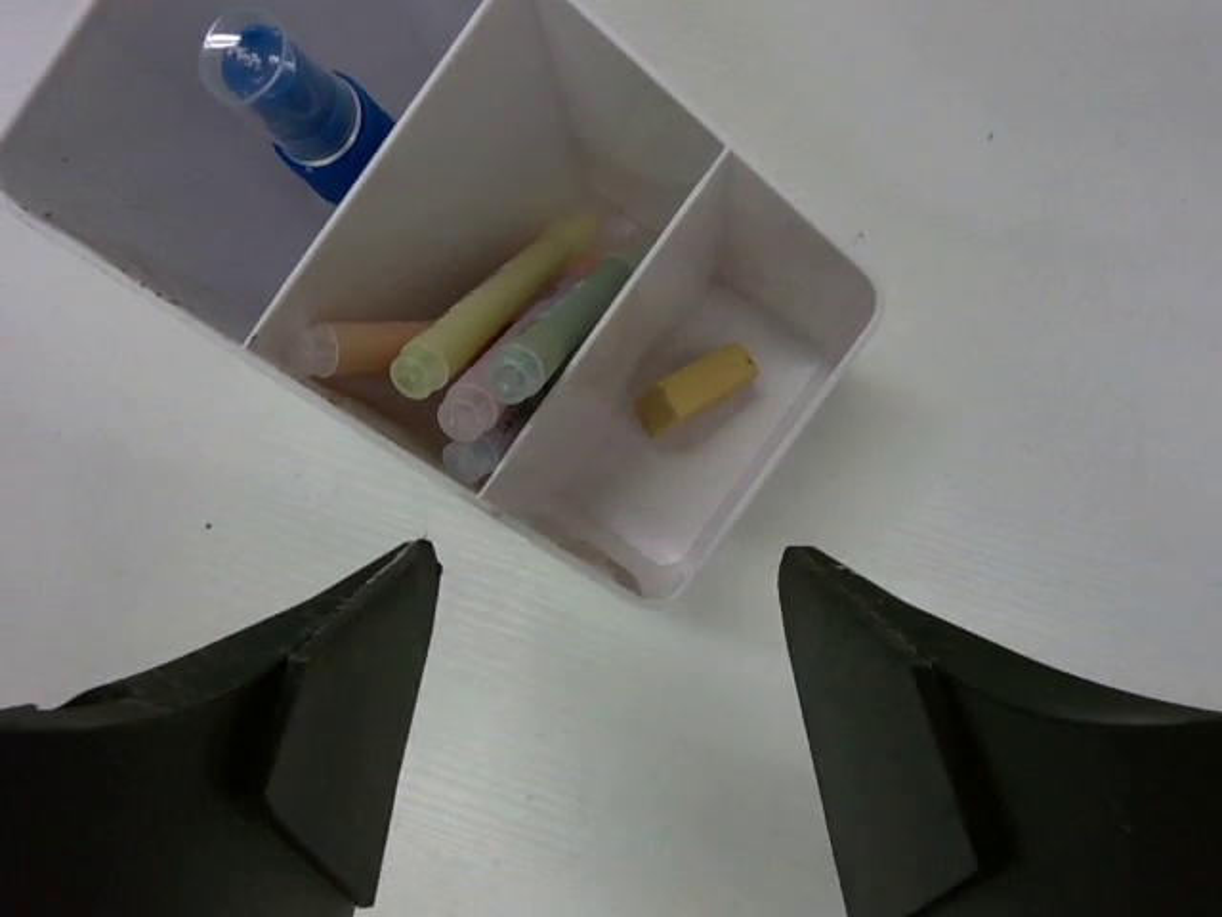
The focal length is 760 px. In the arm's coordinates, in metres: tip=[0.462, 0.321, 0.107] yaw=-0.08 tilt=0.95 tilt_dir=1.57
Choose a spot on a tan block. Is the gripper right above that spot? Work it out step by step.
Tan block: at (695, 388)
Going straight down, the gripper lands at: (642, 546)
Gap right in the image ~ 0.017 m
Gap up in the image ~ 0.047 m
Image right, in the arm's axes = (cos(yaw), sin(yaw)) = (cos(-0.08), sin(-0.08)) = (0.997, -0.080)
Image up, in the arm's axes = (-sin(yaw), cos(yaw)) = (0.080, 0.997)
Move = gap right * image right + gap up * image up = 0.017 * (0.997, -0.080) + 0.047 * (0.080, 0.997) = (0.021, 0.045) m
Goal = tip + move = (0.462, 0.321) + (0.021, 0.045) = (0.483, 0.366) m
Distance to move = sqrt(0.021**2 + 0.045**2) = 0.050 m
Lined up (within 0.02 m)? 0.050 >= 0.02, so no
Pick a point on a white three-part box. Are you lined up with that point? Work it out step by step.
White three-part box: at (806, 230)
Going straight down, the gripper lands at: (642, 546)
Gap right in the image ~ 0.043 m
Gap up in the image ~ 0.073 m
Image right, in the arm's axes = (cos(yaw), sin(yaw)) = (cos(-0.08), sin(-0.08)) = (0.997, -0.080)
Image up, in the arm's axes = (-sin(yaw), cos(yaw)) = (0.080, 0.997)
Move = gap right * image right + gap up * image up = 0.043 * (0.997, -0.080) + 0.073 * (0.080, 0.997) = (0.049, 0.069) m
Goal = tip + move = (0.462, 0.321) + (0.049, 0.069) = (0.511, 0.390) m
Distance to move = sqrt(0.049**2 + 0.069**2) = 0.085 m
Lined up (within 0.02 m)? 0.085 >= 0.02, so no
